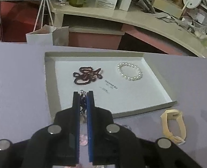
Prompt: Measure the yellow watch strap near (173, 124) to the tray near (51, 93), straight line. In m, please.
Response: 0.290 metres or so.

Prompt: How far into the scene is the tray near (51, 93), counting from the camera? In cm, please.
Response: Its depth is about 33.8 centimetres.

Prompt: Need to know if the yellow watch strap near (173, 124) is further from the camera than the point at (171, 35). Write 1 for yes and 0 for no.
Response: 0

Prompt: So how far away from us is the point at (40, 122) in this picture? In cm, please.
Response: It's about 29.0 centimetres away.

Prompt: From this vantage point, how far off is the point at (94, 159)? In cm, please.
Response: The camera is 6.9 centimetres from the point at (94, 159).

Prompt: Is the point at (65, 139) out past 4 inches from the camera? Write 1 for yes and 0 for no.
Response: 0

